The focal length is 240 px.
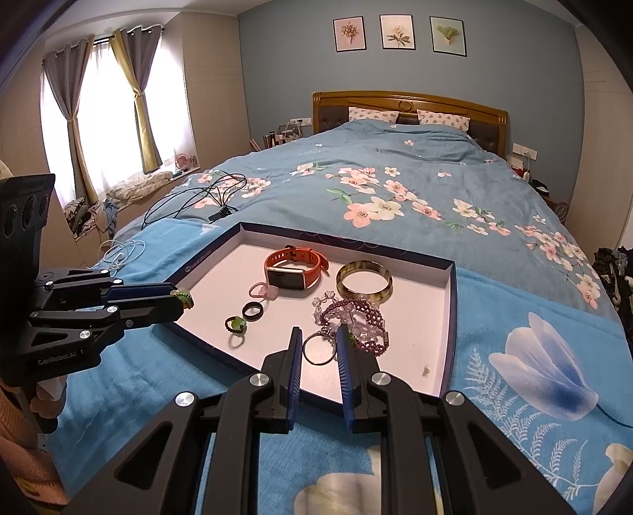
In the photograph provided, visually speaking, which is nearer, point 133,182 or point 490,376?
point 490,376

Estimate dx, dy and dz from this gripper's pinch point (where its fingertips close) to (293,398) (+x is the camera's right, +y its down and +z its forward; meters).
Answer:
(-0.010, 0.006, -0.053)

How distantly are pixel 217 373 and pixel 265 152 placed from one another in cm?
138.1

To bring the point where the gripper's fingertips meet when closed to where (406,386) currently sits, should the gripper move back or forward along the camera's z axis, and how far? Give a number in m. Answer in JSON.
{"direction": "back", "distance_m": 0.055}

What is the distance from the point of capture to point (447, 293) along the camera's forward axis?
23.4cm

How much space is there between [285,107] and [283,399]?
2.820 m

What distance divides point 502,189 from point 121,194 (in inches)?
103.33

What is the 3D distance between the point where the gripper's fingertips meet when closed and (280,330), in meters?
0.104

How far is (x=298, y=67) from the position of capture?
1.799 m

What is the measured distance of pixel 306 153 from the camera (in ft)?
3.439

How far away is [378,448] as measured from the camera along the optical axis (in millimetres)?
134

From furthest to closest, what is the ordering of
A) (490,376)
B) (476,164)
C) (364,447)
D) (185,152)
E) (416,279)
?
(185,152)
(476,164)
(416,279)
(490,376)
(364,447)

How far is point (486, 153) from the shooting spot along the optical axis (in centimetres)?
128.2

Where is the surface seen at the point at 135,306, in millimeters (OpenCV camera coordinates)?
(-113, 20, 119)

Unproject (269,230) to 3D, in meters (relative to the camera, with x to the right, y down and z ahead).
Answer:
(-0.068, -0.062, 0.332)

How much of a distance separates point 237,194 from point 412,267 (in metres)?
0.768

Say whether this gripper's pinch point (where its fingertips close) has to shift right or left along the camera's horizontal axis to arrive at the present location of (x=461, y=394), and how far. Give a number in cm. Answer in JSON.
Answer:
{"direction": "right", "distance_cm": 4.8}

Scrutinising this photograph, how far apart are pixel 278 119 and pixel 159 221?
2.436 meters

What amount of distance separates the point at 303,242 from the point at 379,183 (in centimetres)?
50.9

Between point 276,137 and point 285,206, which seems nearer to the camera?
point 285,206

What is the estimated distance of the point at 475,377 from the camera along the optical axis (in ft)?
0.537

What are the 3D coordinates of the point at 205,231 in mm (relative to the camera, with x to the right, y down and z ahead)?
(-201, -77, 397)

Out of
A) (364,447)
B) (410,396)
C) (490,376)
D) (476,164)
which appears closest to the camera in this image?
(410,396)

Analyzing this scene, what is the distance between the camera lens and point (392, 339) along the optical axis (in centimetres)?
20.8

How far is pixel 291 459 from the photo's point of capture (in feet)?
0.434

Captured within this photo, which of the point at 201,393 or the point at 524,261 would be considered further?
the point at 524,261

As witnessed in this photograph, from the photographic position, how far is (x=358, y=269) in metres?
0.285
